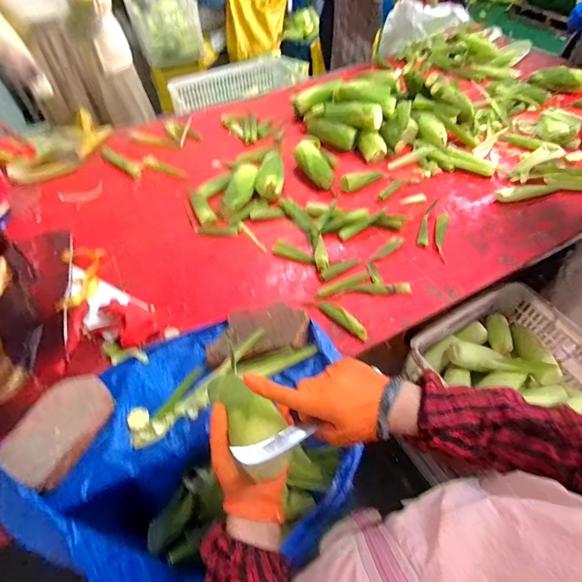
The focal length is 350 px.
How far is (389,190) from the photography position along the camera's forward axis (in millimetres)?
1054

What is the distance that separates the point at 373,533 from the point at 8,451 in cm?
60.8

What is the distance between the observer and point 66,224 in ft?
3.253

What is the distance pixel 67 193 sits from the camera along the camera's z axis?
108.9cm

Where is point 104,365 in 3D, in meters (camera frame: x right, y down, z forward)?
(-0.387, 0.154, 0.735)

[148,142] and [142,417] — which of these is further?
[148,142]

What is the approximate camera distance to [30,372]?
715mm

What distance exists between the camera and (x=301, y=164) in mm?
1109

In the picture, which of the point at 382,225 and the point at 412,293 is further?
the point at 382,225

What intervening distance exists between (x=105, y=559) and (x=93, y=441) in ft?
0.581

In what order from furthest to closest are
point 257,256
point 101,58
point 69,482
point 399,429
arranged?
point 101,58 > point 257,256 > point 69,482 > point 399,429

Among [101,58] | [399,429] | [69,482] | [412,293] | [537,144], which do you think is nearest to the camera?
[399,429]

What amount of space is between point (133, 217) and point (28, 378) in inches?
19.63

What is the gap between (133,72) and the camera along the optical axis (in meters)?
1.583

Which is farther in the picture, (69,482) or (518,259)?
(518,259)

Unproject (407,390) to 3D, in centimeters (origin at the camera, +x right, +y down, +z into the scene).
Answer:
(13.0, 11.1, 39.2)

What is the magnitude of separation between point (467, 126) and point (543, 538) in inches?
51.35

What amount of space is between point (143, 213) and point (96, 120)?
94.6 cm

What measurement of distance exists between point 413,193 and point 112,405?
0.934 metres

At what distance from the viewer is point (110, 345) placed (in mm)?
755

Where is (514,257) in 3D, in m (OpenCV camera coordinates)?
(0.533, -0.080, 0.844)

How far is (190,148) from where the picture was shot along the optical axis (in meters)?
1.244

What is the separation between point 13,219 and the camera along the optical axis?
0.999 m
